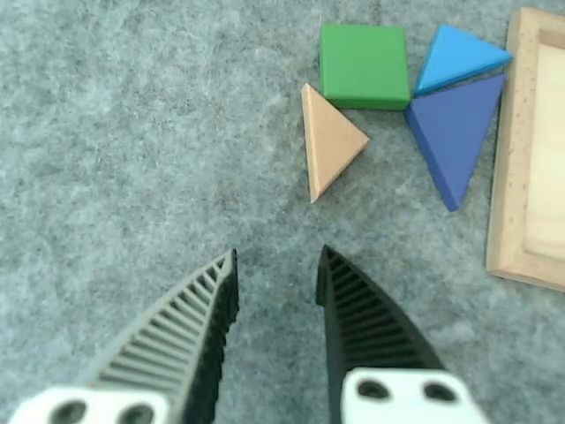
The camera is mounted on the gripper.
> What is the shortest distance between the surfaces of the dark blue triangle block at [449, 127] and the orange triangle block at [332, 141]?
2.1 cm
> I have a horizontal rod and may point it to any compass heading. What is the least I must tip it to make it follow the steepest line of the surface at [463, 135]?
1 deg
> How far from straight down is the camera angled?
15 deg
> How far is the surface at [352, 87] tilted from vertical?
88 deg
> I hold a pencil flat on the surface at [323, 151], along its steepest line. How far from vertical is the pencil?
89 deg
